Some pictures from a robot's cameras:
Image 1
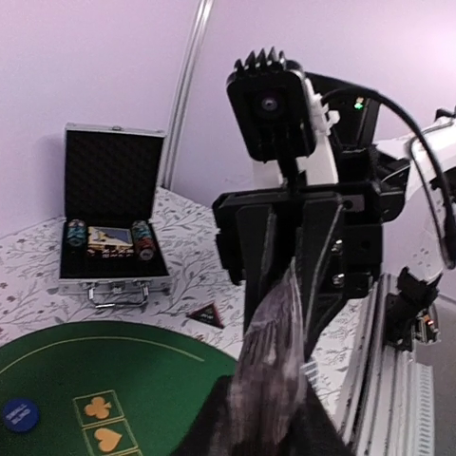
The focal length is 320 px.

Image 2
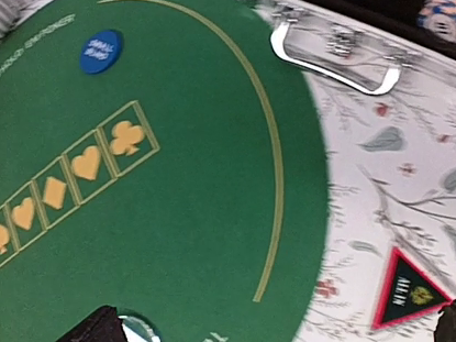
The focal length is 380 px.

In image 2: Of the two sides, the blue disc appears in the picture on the left.
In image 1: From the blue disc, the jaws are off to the right as seen in the photo.
